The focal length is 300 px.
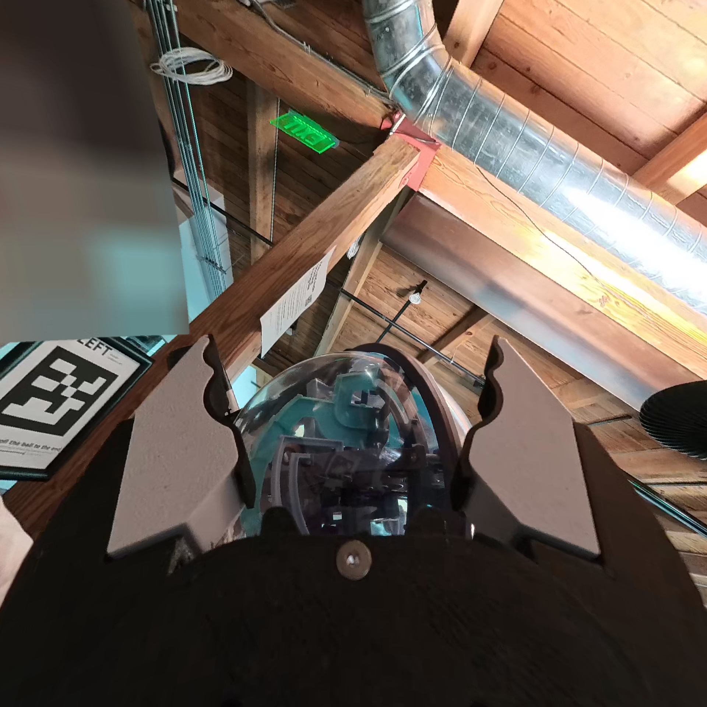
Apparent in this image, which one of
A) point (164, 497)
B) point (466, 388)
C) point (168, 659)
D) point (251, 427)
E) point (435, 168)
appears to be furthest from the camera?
point (466, 388)

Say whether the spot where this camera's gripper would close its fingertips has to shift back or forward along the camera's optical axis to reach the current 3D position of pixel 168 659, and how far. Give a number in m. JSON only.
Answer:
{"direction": "back", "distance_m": 0.113}

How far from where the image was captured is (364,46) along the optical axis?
1859mm

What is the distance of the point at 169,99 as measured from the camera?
206.4 cm

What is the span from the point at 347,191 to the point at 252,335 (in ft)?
2.722

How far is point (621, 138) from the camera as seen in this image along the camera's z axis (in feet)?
5.330

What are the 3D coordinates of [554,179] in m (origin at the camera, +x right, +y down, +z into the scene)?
(0.845, -0.732, 1.251)

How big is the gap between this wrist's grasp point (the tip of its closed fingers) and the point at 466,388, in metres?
4.179

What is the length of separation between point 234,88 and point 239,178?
2.719 feet

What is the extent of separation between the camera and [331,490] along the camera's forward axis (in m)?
0.130

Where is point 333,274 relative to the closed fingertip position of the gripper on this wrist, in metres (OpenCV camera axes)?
(-0.249, -0.947, 3.457)

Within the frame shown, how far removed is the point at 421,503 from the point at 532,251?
2025 millimetres

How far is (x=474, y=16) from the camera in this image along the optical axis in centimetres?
130.3

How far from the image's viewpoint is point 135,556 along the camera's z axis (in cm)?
5.4

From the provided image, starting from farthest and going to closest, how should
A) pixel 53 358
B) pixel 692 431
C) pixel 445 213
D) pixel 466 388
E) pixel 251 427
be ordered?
pixel 466 388 → pixel 445 213 → pixel 692 431 → pixel 53 358 → pixel 251 427

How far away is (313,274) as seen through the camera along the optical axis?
1.109 meters

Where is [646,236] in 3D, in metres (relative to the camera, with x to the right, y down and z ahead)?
(1.233, -0.494, 1.249)

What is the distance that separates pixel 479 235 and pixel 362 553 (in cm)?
205.0

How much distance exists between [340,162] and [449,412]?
2.853m

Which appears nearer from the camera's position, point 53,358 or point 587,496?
point 587,496

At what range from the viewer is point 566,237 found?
1610mm

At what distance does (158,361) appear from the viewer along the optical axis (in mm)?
813

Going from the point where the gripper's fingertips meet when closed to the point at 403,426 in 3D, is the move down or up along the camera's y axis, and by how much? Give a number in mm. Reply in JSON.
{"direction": "down", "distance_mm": 49}

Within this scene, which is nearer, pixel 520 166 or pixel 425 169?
pixel 520 166

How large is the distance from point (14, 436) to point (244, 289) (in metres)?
0.624

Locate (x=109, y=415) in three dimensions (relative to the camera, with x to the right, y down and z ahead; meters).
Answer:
(-0.601, 0.154, 0.730)

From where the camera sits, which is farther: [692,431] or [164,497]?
[692,431]
